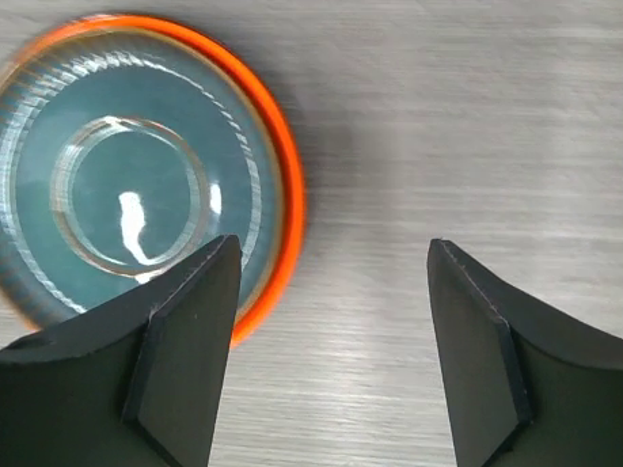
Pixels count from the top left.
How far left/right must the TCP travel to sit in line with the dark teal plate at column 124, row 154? 9.2 cm left
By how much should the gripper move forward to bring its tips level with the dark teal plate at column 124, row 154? 7.7 cm
